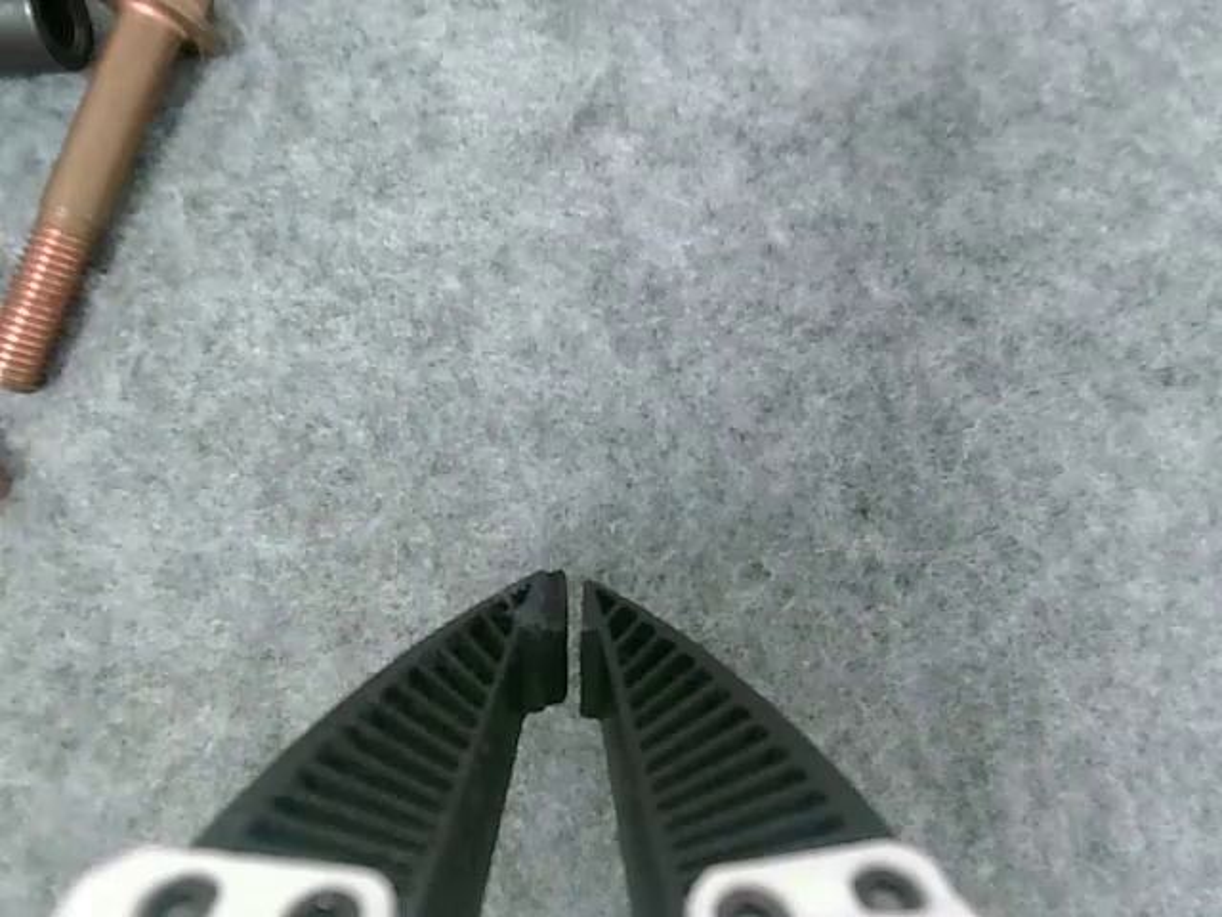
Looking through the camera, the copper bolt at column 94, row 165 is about 0.14 meters away.
